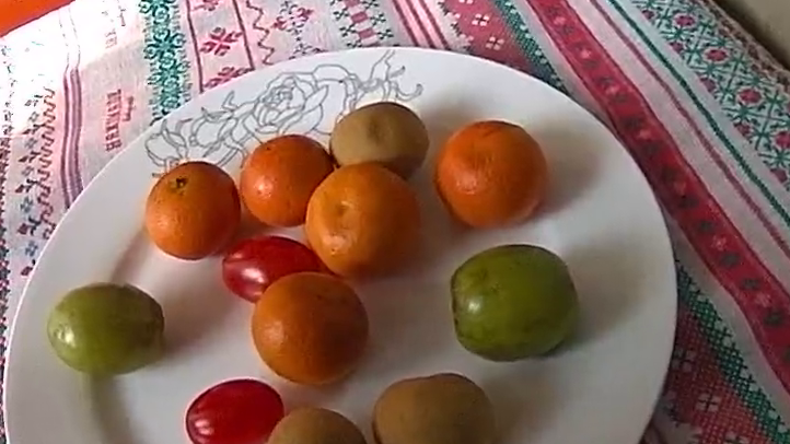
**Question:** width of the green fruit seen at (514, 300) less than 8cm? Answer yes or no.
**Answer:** yes

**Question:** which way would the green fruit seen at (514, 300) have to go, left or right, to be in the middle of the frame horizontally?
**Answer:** left

